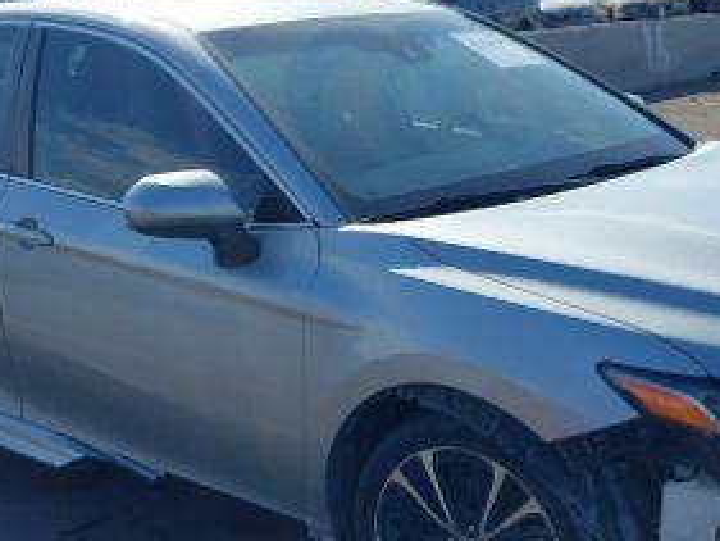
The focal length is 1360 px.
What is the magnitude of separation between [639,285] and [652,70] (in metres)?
15.3

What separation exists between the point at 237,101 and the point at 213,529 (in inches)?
59.3

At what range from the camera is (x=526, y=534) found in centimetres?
330

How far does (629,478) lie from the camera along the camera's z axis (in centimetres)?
312

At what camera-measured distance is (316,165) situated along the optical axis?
12.5 ft

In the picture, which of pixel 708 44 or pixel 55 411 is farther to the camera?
pixel 708 44

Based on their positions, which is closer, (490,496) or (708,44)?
(490,496)

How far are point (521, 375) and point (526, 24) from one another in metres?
19.5

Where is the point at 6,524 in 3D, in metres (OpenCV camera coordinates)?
(-1.23, 0.89, 4.73)

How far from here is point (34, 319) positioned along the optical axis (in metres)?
4.44

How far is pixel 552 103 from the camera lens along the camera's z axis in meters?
4.54

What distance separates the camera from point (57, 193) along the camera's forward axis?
14.3 feet

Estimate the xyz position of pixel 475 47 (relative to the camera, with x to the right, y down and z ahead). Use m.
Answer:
(0.40, -0.76, 4.74)

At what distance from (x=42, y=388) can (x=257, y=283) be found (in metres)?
1.19

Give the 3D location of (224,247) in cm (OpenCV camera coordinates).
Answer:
(-37, -6, 370)

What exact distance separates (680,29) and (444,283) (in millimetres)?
15998

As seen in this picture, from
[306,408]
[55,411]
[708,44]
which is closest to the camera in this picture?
[306,408]

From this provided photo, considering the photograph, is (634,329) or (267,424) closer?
(634,329)

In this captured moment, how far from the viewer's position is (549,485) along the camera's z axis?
3154 mm

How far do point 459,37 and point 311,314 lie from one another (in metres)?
1.56

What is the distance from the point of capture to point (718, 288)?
316cm

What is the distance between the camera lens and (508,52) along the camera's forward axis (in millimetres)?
4827

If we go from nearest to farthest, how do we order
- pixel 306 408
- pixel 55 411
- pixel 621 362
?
pixel 621 362
pixel 306 408
pixel 55 411
